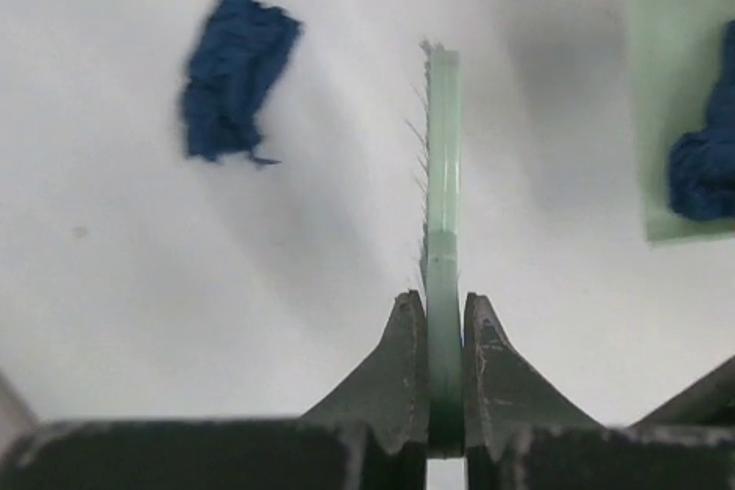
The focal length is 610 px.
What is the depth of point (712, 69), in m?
0.307
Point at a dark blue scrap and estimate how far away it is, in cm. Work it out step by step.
Location: (248, 39)
Endpoints: (223, 153), (253, 0)
Apparent span = √((253 − 223)² + (153 − 0)²) = 156 px
Actual span ≈ 9.9 cm
Distance = focal length × actual span ÷ apparent span = 610 × 9.9 ÷ 156 = 38.7 cm
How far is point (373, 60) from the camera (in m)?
0.398
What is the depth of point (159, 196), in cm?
40.4
